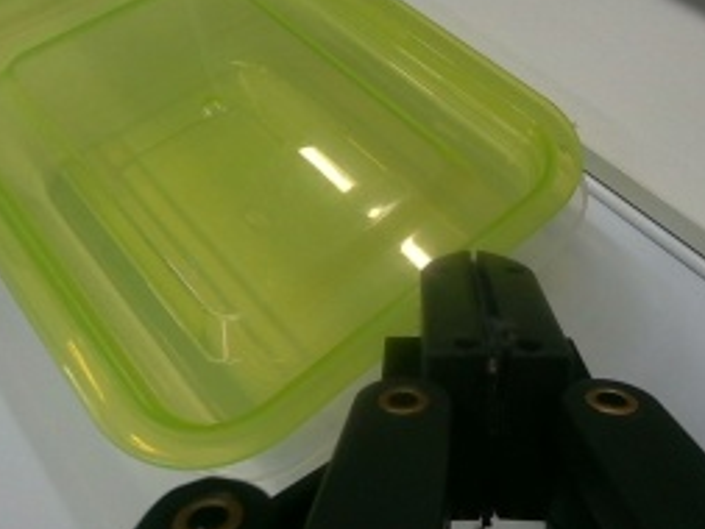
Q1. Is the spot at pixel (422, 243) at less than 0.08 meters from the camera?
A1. no

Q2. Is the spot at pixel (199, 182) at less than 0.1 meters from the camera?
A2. no

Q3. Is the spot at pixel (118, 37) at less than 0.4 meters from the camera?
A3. yes

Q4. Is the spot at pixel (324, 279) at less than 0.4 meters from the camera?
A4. yes

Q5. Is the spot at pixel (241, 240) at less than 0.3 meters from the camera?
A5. yes

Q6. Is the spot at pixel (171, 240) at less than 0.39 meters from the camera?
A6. yes

